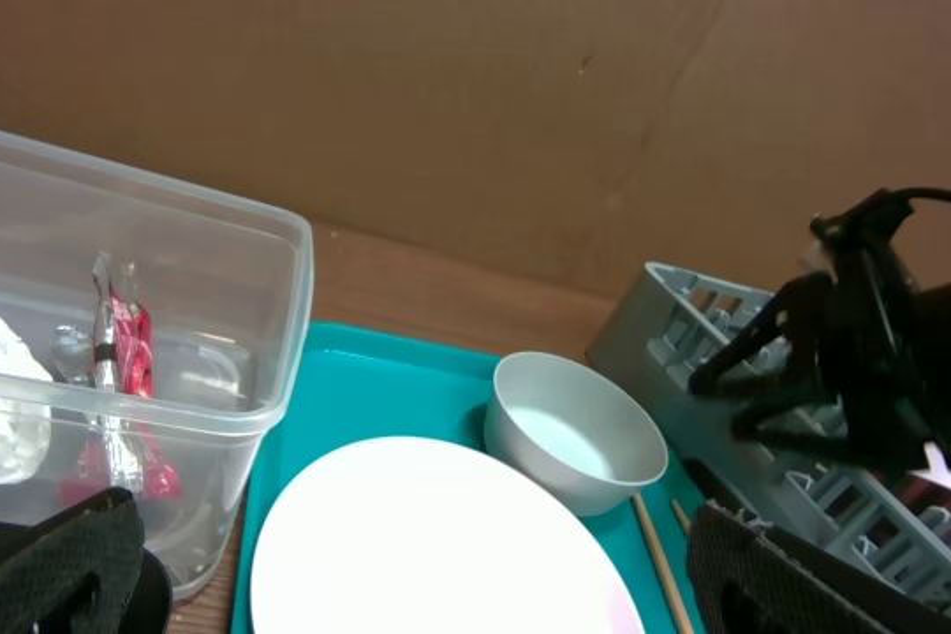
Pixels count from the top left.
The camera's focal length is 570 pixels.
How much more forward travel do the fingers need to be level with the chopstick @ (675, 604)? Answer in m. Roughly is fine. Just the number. 0.14
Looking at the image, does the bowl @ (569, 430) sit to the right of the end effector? yes
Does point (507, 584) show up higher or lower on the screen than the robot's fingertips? lower
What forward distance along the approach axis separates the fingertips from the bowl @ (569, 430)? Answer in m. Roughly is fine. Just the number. 0.26
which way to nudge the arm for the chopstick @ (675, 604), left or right right
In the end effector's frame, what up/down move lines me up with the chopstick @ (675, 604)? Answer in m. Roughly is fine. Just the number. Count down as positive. 0.21
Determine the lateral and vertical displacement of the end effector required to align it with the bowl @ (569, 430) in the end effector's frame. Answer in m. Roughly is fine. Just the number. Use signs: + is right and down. (0.11, 0.18)
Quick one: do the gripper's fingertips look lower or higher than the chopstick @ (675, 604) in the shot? higher
